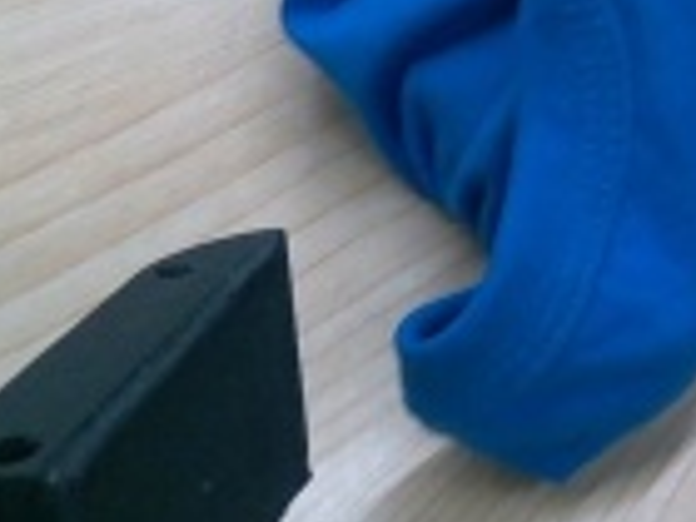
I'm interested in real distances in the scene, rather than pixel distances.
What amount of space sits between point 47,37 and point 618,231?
5.04 inches

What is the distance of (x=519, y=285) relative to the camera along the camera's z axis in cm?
14.5

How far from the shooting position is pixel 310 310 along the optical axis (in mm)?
195

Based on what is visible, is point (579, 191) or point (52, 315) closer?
point (579, 191)

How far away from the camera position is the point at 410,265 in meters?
0.201

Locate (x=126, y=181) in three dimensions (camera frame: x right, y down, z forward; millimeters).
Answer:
(-38, -15, 209)

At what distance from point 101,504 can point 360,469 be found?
0.110 meters

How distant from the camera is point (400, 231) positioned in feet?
0.674

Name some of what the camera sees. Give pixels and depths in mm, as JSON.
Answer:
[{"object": "cloth", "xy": [574, 62], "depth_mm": 154}]

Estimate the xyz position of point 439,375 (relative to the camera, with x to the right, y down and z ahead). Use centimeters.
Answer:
(1.3, 1.5, 14.7)

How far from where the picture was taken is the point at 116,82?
0.733ft

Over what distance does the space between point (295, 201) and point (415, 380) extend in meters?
0.067

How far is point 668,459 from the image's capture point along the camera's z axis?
0.584ft

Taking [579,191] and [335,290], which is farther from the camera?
[335,290]

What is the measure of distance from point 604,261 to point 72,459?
10.0cm

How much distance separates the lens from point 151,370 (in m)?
0.077

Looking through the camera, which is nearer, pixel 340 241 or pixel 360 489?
pixel 360 489

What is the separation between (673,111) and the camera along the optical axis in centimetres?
15.2
